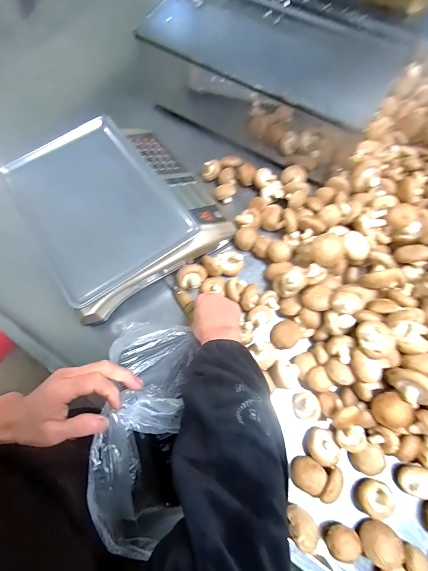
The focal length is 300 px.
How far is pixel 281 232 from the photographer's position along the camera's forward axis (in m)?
0.63

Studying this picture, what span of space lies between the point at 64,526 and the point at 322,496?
349mm

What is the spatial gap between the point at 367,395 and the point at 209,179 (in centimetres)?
49.9

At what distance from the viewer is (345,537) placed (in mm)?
446

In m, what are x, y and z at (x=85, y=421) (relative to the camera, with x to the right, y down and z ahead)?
(-0.134, 0.139, 0.304)

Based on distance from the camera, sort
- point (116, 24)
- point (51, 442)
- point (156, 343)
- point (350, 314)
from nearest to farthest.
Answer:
point (51, 442) → point (156, 343) → point (350, 314) → point (116, 24)

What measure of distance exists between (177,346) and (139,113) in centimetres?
64.4

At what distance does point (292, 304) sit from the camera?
54.7 cm

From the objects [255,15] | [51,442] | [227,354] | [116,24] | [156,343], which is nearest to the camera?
[51,442]

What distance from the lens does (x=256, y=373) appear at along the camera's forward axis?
1.132 ft

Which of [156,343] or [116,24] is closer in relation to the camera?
[156,343]

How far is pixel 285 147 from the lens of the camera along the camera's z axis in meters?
0.67

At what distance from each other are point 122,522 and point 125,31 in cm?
157.8

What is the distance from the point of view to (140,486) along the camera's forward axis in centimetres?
41.9

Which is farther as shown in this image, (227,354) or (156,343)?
(156,343)

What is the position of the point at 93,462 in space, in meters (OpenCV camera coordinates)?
(-0.132, 0.190, 0.320)

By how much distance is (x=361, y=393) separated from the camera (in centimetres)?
48.7

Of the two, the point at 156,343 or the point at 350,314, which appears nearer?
the point at 156,343

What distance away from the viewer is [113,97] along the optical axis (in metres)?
0.82

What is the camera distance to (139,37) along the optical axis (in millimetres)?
578

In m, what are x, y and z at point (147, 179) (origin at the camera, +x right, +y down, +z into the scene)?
(-0.136, -0.215, 0.594)

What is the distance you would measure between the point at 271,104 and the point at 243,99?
85mm

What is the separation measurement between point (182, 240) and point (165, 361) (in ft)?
0.64
